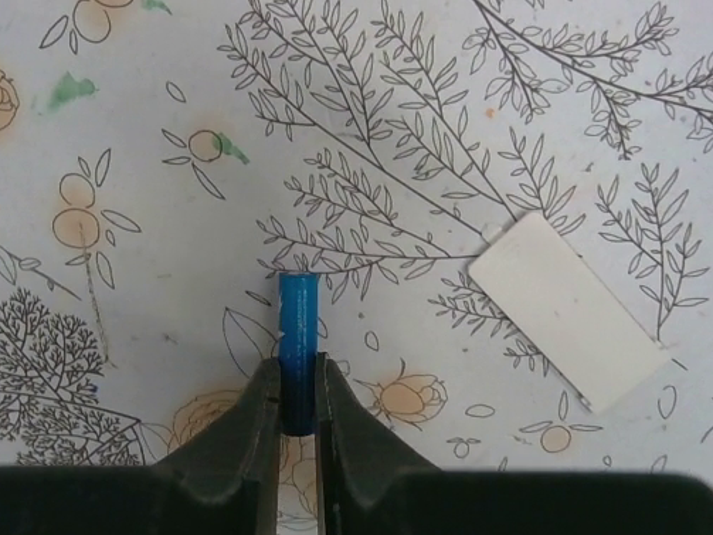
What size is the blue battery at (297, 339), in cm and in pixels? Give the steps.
True size ≈ 4.3 cm
Edges: (297, 274), (297, 434)
Size in the image = 434 − 274 = 160 px
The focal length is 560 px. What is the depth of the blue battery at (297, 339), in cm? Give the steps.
Distance = focal length × true size ÷ size in the image = 560 × 4.3 ÷ 160 = 15.1 cm
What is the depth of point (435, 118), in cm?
13.9
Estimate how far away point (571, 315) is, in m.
0.153
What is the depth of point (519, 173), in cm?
14.3
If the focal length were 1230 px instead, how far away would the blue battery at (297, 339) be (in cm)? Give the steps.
Distance = focal length × true size ÷ size in the image = 1230 × 4.3 ÷ 160 = 33.1 cm
